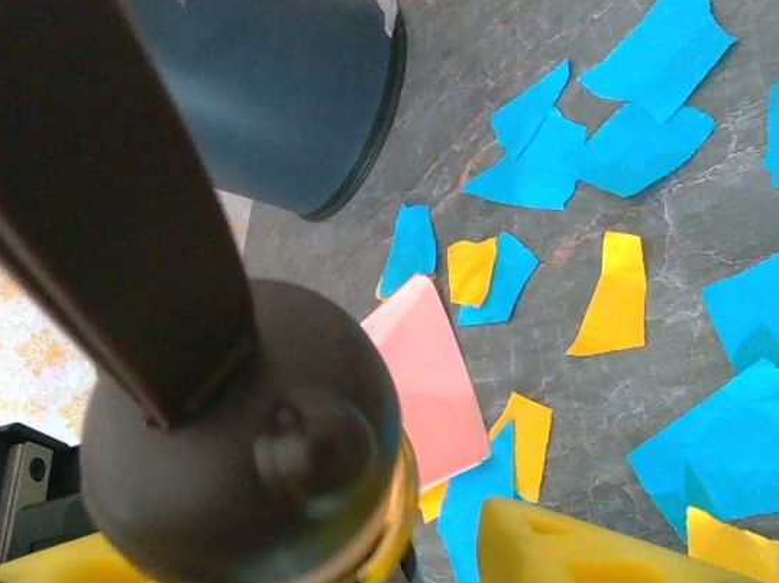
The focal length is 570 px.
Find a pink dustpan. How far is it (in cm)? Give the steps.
Pixel: (435, 381)
Edges: (395, 293), (459, 473)
Size in pixels = √((459 - 395)² + (473 - 293)²) = 191 px
Actual size ≈ 13.7 cm
Distance from the camera = focal length · actual size / size in pixels = 570 · 13.7 / 191 = 40.9 cm
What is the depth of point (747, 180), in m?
0.240
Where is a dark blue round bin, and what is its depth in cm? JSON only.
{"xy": [284, 86], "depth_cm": 45.8}
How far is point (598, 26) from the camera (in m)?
0.323
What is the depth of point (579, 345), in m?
0.295
